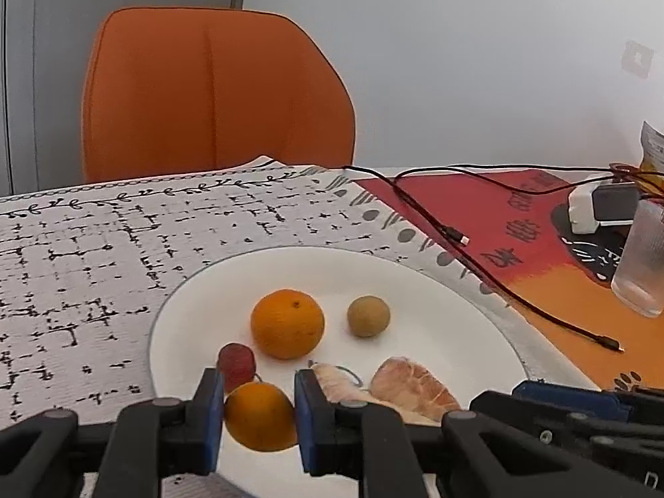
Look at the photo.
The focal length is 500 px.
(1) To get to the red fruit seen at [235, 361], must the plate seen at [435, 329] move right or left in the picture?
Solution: Left.
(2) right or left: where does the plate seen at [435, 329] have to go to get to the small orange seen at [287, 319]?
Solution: Left.
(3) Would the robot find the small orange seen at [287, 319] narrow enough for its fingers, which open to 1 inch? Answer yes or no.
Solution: No.
